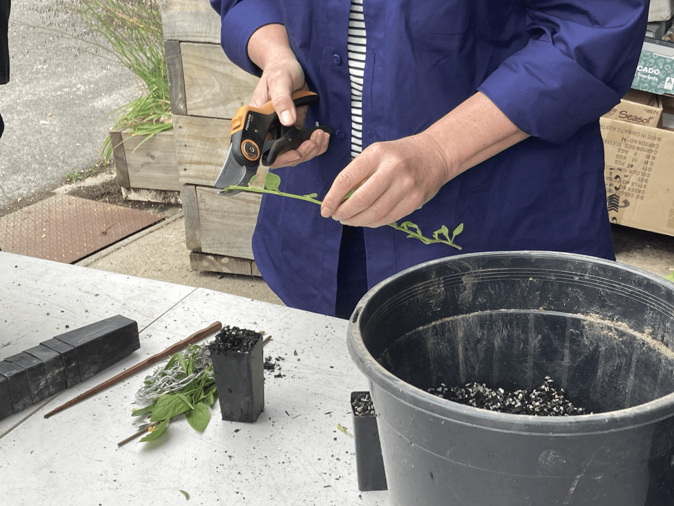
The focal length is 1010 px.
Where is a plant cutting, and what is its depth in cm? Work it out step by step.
Position in the image: (311, 198)
Endpoints: (224, 188), (459, 247)
Size in the image = √((459 − 224)² + (247 − 188)²) = 242 px
Real size ≈ 28.2 cm
Depth = focal length × real size ÷ size in the image = 1010 × 28.2 ÷ 242 = 117.7 cm
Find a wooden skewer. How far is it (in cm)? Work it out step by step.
Position in the image: (140, 366)
Endpoints: (44, 416), (221, 323)
Size in the image = √((221 − 44)² + (416 − 323)²) = 200 px
Real size ≈ 24.0 cm
Depth = focal length × real size ÷ size in the image = 1010 × 24.0 ÷ 200 = 121.2 cm
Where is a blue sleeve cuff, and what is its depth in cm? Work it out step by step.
Position in the image: (548, 93)
Endpoints: (487, 78), (610, 108)
Size in the image = √((610 − 487)² + (108 − 78)²) = 127 px
Real size ≈ 13.5 cm
Depth = focal length × real size ÷ size in the image = 1010 × 13.5 ÷ 127 = 107.4 cm
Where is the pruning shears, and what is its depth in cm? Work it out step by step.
Position in the image: (258, 142)
Endpoints: (213, 186), (316, 94)
Size in the image = √((316 − 213)² + (186 − 94)²) = 138 px
Real size ≈ 15.5 cm
Depth = focal length × real size ÷ size in the image = 1010 × 15.5 ÷ 138 = 113.4 cm
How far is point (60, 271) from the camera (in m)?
1.425
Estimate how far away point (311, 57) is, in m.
1.224
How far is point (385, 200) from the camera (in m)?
1.057
